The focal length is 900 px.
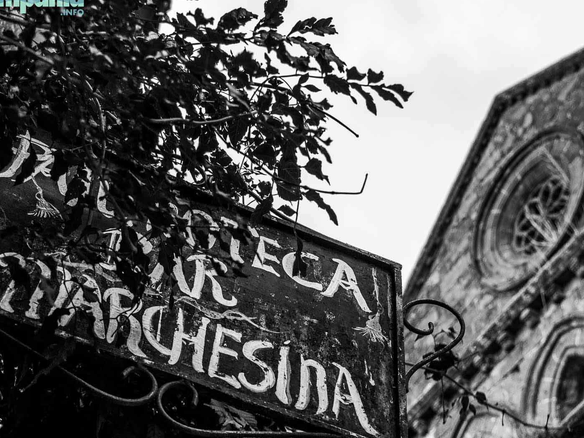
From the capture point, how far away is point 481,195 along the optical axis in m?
13.0

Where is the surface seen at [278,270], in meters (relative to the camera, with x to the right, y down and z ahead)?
(-0.04, 0.17, 2.91)

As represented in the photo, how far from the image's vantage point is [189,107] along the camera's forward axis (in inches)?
110

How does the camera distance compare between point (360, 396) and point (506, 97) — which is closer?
point (360, 396)

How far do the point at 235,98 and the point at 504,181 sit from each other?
1062cm

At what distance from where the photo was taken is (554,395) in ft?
29.4

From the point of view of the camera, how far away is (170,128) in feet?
10.4

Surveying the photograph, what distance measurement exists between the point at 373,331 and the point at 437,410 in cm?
781

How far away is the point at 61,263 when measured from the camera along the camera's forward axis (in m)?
2.60

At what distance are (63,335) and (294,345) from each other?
687mm

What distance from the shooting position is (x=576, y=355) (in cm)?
913

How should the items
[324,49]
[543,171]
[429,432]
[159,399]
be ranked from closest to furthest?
[159,399], [324,49], [429,432], [543,171]

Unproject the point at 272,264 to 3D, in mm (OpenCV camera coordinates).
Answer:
(-63, 149, 2925)

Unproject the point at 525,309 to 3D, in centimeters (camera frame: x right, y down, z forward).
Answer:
(257, 100, 986)

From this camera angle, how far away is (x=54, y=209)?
2753 mm

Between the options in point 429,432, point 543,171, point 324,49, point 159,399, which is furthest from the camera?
point 543,171

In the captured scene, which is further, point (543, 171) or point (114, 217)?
point (543, 171)

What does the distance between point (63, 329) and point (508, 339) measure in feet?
26.9

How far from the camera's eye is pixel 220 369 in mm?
2538

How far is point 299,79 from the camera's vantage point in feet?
9.66

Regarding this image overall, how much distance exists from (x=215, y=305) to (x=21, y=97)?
0.97 m

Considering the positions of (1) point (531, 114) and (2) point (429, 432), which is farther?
(1) point (531, 114)

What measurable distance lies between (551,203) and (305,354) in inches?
378
